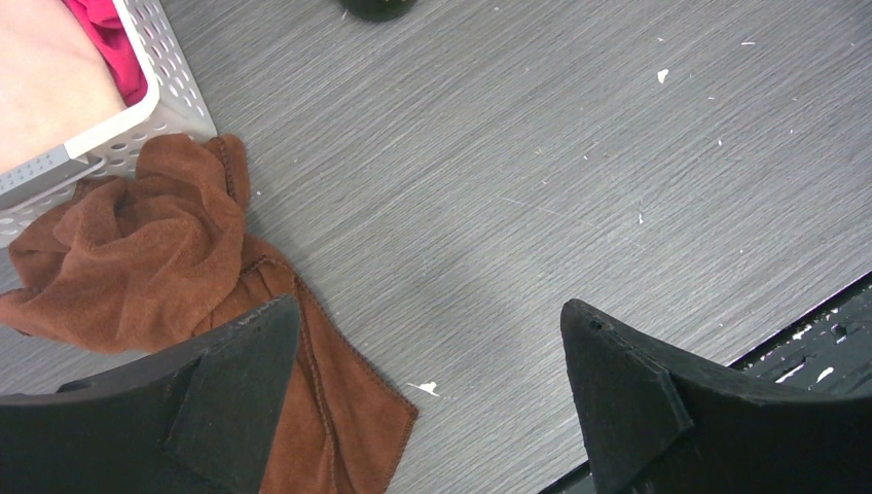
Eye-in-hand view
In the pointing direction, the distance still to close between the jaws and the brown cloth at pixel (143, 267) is 3.1 in.
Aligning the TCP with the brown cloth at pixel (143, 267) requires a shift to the left.
